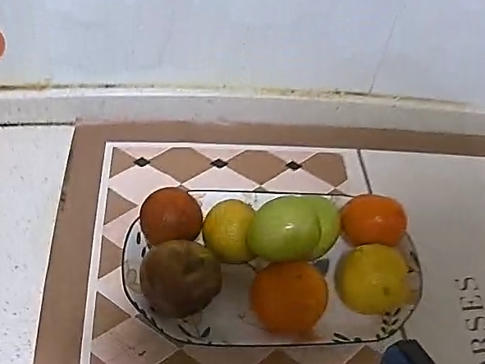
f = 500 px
Pick the item nearer the photo's left edge: the brown round fruit @ (x=169, y=214) or the dull orange fruit @ (x=288, y=295)? Answer in JSON.
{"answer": "the brown round fruit"}
If this photo were flipped left-to-right, would the brown round fruit @ (x=169, y=214) appear to the right or left of the dull orange fruit @ (x=288, y=295)? Answer in JSON.
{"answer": "right"}
Turn the image upside down: which of the brown round fruit @ (x=169, y=214) or the dull orange fruit @ (x=288, y=295) would now appear lower? Answer in JSON.
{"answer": "the brown round fruit"}
If the image were displayed upside down on a monitor, which of the dull orange fruit @ (x=288, y=295) or the brown round fruit @ (x=169, y=214) would a viewer see further down the screen? Answer in JSON.
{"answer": "the brown round fruit"}
